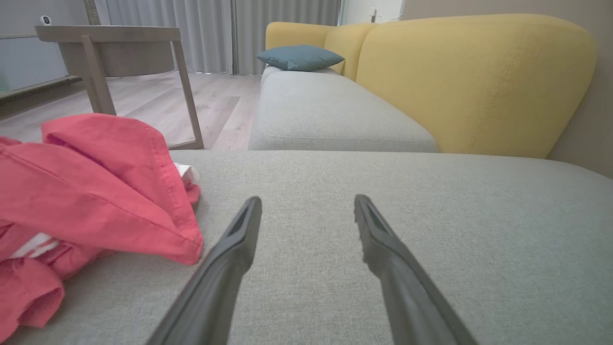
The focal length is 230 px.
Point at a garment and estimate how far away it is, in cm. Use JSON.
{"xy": [96, 194], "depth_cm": 19.1}
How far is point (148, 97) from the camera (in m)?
2.058
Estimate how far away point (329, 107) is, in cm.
76.2
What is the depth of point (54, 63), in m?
1.851
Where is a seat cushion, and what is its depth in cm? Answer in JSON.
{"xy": [501, 219], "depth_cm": 29.7}
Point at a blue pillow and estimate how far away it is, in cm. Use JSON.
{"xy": [305, 58], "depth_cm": 158.4}
